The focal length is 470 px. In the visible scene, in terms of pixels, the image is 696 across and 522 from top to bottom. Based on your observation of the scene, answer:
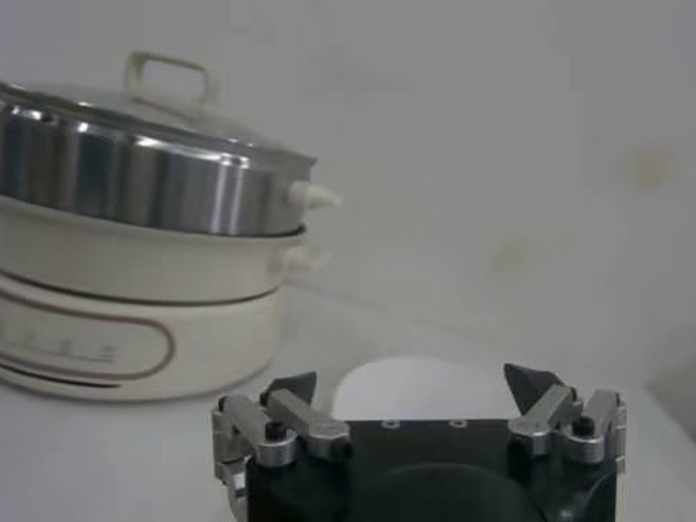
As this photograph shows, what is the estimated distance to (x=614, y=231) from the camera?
26.16 inches

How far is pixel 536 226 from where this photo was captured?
0.694 metres

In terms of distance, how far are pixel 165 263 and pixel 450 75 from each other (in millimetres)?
514

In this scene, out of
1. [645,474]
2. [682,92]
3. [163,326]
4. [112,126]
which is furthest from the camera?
[682,92]

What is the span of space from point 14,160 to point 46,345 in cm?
13.5

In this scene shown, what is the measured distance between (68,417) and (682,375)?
790 millimetres

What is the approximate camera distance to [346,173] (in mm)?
770

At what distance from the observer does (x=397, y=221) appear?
2.471 feet

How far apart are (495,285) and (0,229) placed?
611 mm

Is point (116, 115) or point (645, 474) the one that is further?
point (645, 474)

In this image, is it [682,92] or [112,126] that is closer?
[112,126]

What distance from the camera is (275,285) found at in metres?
0.461

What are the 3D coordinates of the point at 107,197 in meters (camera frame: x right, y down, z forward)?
(-0.167, -0.044, 0.346)

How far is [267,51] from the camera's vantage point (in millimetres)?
782

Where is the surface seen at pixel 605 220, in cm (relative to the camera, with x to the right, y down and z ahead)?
(38.5, -6.0, 66.5)

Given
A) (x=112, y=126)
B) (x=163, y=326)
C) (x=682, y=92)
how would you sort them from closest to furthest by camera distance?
(x=112, y=126) < (x=163, y=326) < (x=682, y=92)

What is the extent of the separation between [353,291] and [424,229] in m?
0.160

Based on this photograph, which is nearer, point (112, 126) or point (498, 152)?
point (112, 126)

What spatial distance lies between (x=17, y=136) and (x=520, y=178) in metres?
0.597

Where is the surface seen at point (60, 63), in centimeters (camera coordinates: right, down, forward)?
(-49.9, -34.5, 87.2)

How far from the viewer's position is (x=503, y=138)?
2.242 ft

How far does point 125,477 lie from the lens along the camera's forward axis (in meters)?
0.321

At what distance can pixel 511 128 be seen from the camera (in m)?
0.678
